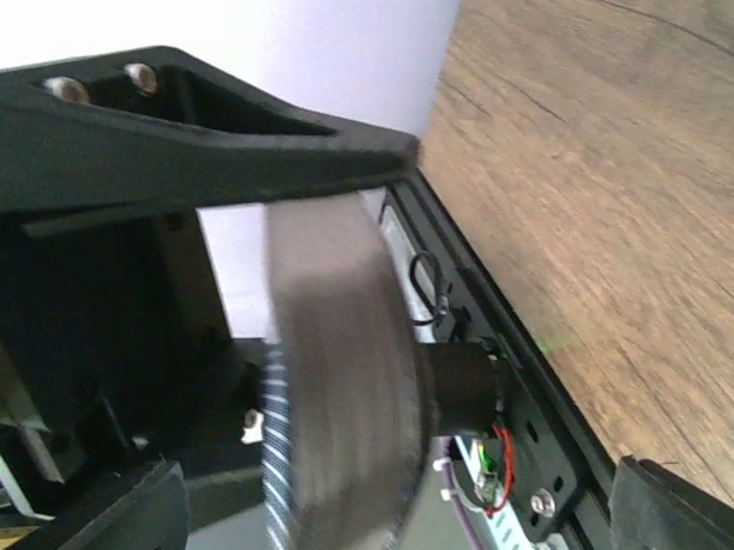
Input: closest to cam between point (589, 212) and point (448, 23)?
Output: point (589, 212)
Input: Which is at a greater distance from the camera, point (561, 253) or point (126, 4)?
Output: point (126, 4)
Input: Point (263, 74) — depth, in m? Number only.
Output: 0.514
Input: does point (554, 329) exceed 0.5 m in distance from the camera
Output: nope
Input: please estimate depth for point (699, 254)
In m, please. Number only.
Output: 0.229
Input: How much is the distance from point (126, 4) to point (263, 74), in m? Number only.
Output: 0.120
